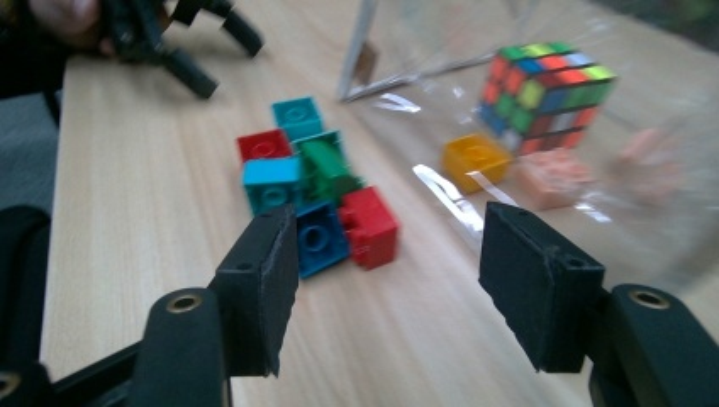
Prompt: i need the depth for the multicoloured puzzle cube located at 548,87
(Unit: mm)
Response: 224 mm

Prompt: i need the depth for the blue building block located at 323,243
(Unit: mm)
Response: 197 mm

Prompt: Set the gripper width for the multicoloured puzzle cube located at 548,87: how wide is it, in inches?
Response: 3.1 in

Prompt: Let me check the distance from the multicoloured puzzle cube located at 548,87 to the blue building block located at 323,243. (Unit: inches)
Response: 6.5 in

